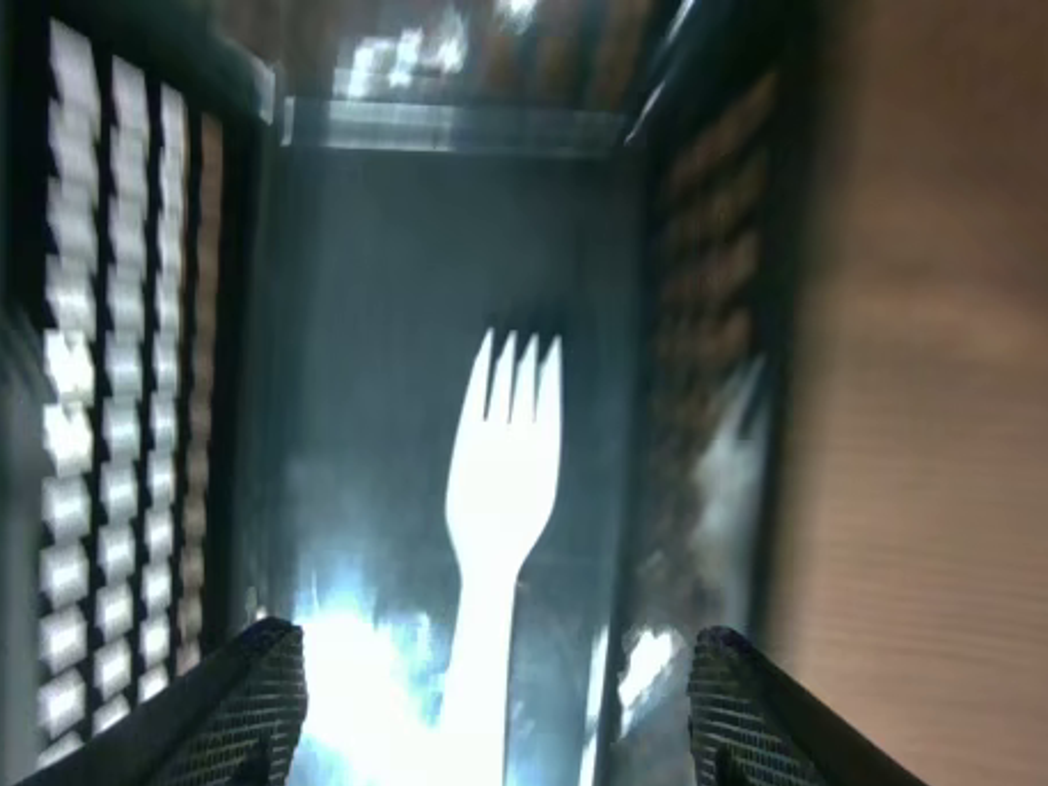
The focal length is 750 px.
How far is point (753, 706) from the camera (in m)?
0.07
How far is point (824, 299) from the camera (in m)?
0.19
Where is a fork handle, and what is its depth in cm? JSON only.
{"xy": [478, 684], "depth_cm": 20.4}
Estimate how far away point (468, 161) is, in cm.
19.2
